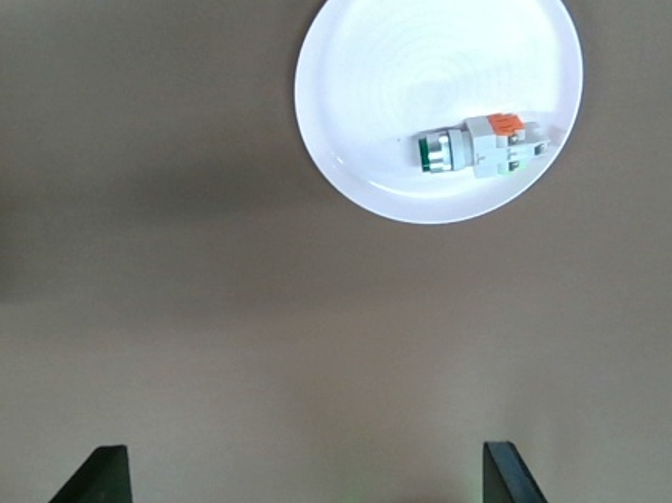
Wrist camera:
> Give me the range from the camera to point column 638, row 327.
The estimated depth of point column 638, row 327 from the camera is 49.2 centimeters.
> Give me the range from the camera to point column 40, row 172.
The estimated depth of point column 40, row 172 from the camera is 44.3 centimeters.
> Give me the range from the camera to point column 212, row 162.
The estimated depth of point column 212, row 162 from the camera is 43.2 centimeters.
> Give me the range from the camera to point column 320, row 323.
The estimated depth of point column 320, row 323 from the camera is 50.4 centimeters.
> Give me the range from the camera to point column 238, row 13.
The estimated depth of point column 238, row 13 from the camera is 37.7 centimeters.
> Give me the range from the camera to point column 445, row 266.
The estimated depth of point column 445, row 266 from the camera is 46.9 centimeters.
